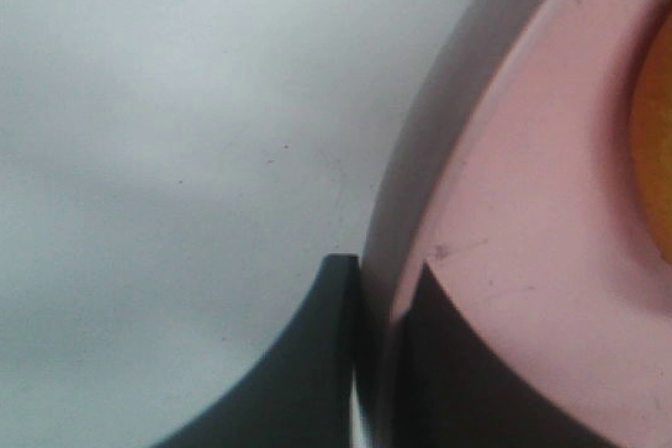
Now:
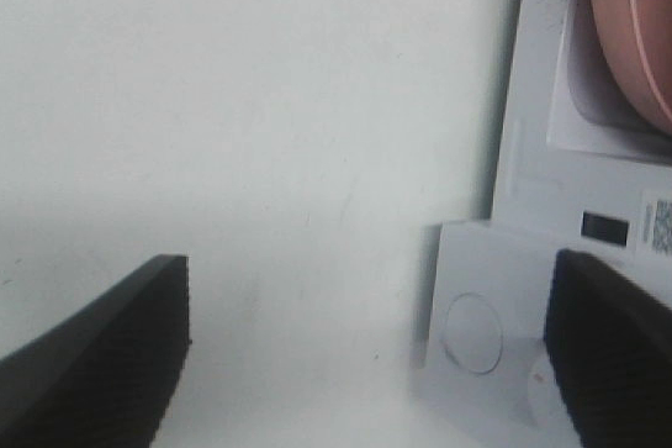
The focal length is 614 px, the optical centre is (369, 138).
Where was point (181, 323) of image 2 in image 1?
on the gripper
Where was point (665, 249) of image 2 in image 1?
out of view
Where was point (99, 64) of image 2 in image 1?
out of view
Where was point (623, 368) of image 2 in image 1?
on the gripper
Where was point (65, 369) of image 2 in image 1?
on the gripper
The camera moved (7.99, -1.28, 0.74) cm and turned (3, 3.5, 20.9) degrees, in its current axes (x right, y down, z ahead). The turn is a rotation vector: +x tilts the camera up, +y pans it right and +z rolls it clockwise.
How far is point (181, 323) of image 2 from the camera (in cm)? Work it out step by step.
In image 1: it moves with the camera, so can't triangulate
Depth by eye ≈ 11.3 cm
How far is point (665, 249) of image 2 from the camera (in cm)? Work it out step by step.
In image 1: out of view, so can't triangulate
Depth by eye ≈ 22.0 cm
